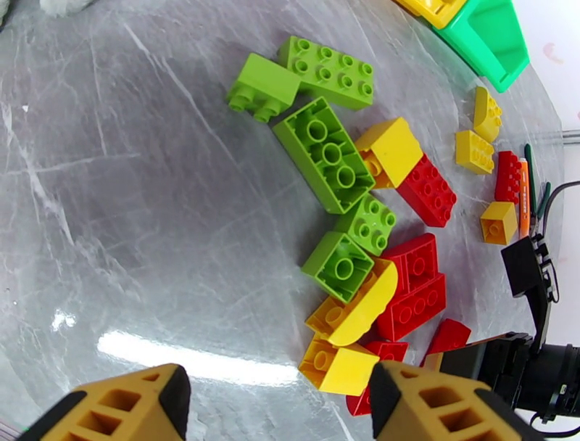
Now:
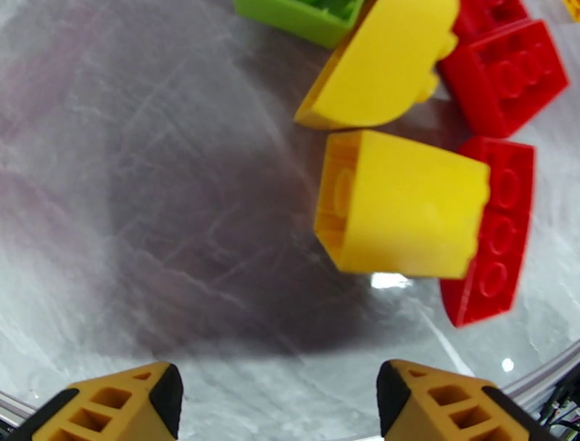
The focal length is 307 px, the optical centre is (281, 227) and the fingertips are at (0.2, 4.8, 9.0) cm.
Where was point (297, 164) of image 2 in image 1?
[300, 341]
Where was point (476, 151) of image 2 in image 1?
[377, 348]
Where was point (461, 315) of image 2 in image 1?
[356, 410]
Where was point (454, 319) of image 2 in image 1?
[352, 412]
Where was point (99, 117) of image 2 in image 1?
[214, 296]
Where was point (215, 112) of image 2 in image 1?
[273, 314]
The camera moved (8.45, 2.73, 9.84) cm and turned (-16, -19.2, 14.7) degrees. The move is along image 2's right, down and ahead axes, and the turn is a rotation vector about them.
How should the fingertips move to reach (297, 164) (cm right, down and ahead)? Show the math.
Match in image 1: (300, 341)
Lens distortion: small
With the camera's turn undone = (300, 341) rotated by (16, 19.2, -14.7) degrees = (424, 234)
Shift in x = 424 - 297 = 127 px
Pixels from centre = 424 - 281 = 143 px
Depth = (focal length * move right - pixels from centre * move ahead) / shift = (307 * 8.45 - 143 * 9.84) / 127 = (2594.15 - 1407.12) / 127 = 1187.03 / 127 = 9.3 cm
Right of the camera = (x - centre x) * depth / focal length = (297 - 281) * 9.3 / 307 = 0.5 cm
Down from the camera = (y - centre y) * depth / focal length = (164 - 227) * 9.3 / 307 = -1.9 cm
Offset = (right, down, depth) - fingertips = (0.5, -1.9, 9.3) - (0.2, 4.8, 9.0) = (0.3, -6.7, 0.3) cm
If I closed now, would that point be between the fingertips? no
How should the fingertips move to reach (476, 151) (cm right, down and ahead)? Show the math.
Match in image 1: (377, 348)
Lens distortion: too large to triangulate
Depth by eye ≈ 7.3 cm
Right of the camera ≈ 5.7 cm
Down from the camera ≈ -2.2 cm
Offset = (right, down, depth) - fingertips = (5.7, -2.2, 7.3) - (0.2, 4.8, 9.0) = (5.5, -7.0, -1.7) cm
If I closed now, would that point be between the fingertips? no
